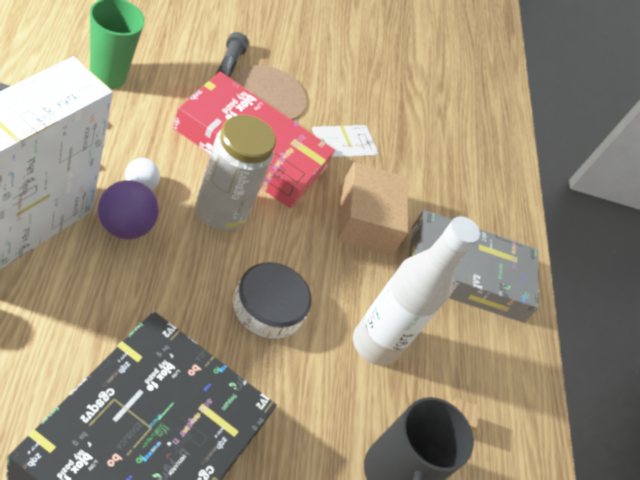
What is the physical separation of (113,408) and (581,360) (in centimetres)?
155.3

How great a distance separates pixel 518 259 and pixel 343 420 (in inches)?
13.15

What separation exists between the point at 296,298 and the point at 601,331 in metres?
1.44

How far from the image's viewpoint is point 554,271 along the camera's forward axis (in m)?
2.20

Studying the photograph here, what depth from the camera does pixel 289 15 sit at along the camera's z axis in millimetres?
1262

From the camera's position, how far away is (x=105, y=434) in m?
0.74

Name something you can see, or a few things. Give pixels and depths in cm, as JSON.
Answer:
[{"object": "coaster", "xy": [274, 89], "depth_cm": 115.0}, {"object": "can", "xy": [272, 300], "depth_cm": 90.9}]

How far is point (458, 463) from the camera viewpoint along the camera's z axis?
2.645ft

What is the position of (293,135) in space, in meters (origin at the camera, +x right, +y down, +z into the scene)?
(-0.034, -0.135, 1.059)

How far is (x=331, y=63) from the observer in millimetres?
1229

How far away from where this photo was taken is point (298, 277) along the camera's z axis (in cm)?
93.8

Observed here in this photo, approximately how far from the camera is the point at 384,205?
1021mm

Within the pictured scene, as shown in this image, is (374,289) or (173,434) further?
(374,289)

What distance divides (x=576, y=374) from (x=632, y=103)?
1184 millimetres

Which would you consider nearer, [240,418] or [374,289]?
[240,418]

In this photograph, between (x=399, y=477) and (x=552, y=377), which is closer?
(x=399, y=477)

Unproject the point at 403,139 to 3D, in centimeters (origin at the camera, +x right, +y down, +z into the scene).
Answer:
(12.0, -14.5, 118.3)

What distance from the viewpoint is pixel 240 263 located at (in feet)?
3.17
